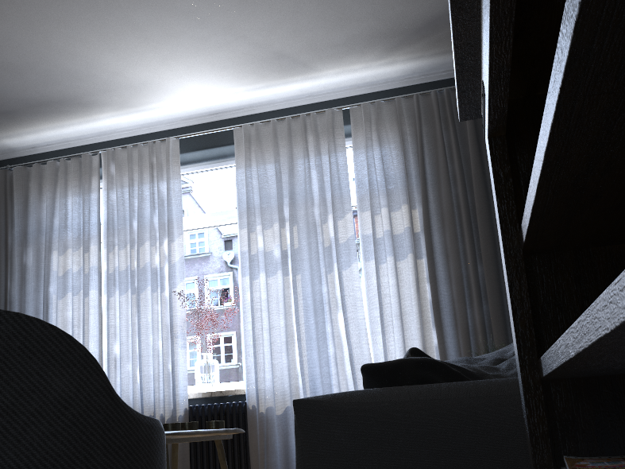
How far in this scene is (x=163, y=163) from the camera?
5.44 m

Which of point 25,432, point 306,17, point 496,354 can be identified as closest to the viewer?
point 25,432

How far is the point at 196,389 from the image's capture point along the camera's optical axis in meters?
5.09

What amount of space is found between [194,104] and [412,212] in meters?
1.89

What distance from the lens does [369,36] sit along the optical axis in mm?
4697

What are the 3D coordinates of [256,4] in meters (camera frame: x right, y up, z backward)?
(-0.34, 1.36, -4.25)

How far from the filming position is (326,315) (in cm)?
481

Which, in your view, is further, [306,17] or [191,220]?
[191,220]

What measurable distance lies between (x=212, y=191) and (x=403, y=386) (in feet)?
14.3

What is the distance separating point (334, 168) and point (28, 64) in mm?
2173

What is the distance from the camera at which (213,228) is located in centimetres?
562

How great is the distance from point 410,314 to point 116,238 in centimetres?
232

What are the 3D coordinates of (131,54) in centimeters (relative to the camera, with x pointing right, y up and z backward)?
(-119, 118, -466)

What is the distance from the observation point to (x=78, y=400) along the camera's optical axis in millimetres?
1477

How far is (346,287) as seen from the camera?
4.79 meters

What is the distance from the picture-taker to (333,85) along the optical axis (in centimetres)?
531

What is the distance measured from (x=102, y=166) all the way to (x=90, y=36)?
4.44ft

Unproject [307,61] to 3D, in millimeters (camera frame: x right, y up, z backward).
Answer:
(-35, 1194, -4944)

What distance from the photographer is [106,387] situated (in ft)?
5.01

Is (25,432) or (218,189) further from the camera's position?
(218,189)

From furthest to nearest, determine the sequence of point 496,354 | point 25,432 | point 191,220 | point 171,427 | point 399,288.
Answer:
point 191,220
point 399,288
point 171,427
point 496,354
point 25,432

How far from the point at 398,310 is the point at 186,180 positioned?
7.06 ft

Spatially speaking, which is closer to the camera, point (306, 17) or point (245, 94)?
point (306, 17)
